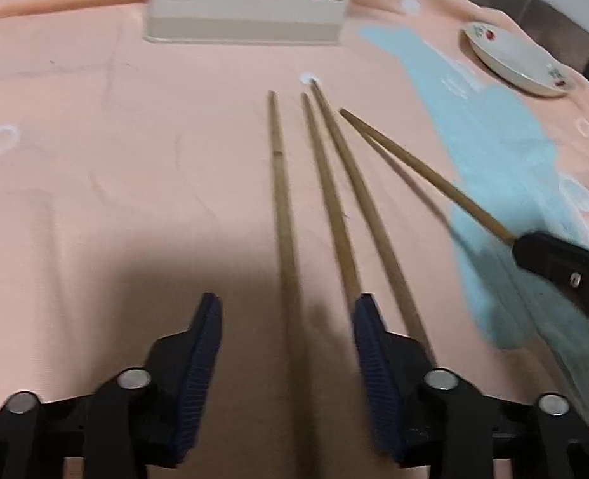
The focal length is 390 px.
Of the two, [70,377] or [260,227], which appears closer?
[70,377]

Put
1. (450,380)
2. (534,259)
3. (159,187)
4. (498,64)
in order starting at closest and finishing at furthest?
1. (450,380)
2. (534,259)
3. (159,187)
4. (498,64)

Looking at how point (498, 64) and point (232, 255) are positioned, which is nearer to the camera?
point (232, 255)

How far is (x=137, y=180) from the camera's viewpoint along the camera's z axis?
7.37 inches

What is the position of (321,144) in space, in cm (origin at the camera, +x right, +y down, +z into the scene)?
(1.7, -5.9, 23.9)

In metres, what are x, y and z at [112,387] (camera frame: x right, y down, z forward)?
(-0.038, 0.032, 0.072)

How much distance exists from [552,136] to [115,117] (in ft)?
1.411

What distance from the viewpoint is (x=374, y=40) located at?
15.52 inches

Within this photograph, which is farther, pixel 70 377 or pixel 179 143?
pixel 179 143

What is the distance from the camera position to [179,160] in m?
0.203

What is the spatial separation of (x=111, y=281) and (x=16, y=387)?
61 millimetres

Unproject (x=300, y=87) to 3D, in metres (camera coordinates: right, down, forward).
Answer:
(0.005, -0.115, 0.282)

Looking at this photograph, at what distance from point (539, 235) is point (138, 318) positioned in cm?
18.1

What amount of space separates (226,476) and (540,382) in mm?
161

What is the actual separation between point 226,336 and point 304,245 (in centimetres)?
6.1

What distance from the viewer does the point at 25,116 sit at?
19.3 cm

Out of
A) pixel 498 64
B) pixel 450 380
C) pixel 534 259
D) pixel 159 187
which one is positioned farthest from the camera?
pixel 498 64

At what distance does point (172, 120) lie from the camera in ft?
0.730

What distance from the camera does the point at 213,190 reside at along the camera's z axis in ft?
0.645

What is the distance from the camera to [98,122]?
20.5cm

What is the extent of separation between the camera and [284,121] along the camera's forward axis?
0.247 meters

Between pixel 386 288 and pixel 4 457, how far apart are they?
16.7 centimetres

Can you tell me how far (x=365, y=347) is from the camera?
0.100 meters
